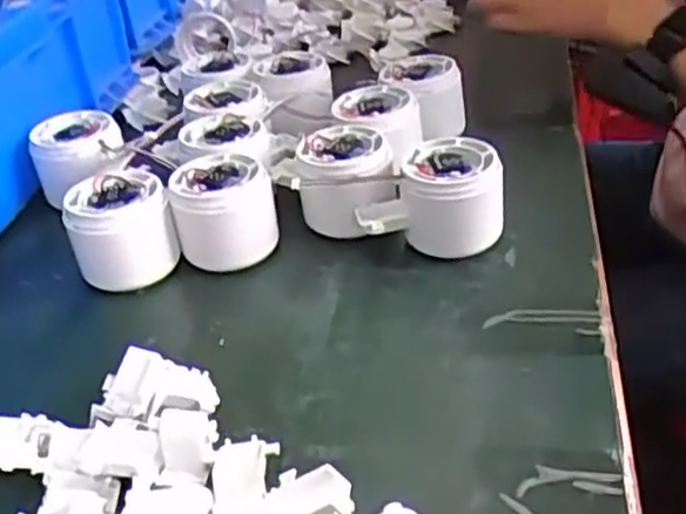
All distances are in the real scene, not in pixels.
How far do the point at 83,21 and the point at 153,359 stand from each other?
0.346m

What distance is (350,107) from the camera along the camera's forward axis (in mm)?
537

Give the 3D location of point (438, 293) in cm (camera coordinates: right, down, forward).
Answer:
(5.2, 2.0, 44.4)

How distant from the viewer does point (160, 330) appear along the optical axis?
1.471 ft

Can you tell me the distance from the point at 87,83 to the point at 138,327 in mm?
263

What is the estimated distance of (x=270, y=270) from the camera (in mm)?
480

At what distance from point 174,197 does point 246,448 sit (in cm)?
16.7

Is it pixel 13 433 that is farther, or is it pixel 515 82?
pixel 515 82

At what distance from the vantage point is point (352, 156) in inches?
18.93

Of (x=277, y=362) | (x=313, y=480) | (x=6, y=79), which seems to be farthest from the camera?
(x=6, y=79)

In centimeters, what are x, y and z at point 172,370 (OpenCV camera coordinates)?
(-8.0, 5.3, 38.8)

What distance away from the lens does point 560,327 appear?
0.408 meters

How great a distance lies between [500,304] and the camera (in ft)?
1.405

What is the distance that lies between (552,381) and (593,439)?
39 mm

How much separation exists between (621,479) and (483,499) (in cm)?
5.6

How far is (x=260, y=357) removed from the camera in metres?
0.418

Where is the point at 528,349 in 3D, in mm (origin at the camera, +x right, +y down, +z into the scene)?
(90, 45, 398)

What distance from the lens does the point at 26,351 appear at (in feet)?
1.443

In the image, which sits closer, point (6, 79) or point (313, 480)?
point (313, 480)

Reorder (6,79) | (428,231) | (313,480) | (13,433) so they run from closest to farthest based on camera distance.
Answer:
(313,480) → (13,433) → (428,231) → (6,79)

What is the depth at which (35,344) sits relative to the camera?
443 millimetres

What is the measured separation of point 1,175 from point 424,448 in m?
0.330
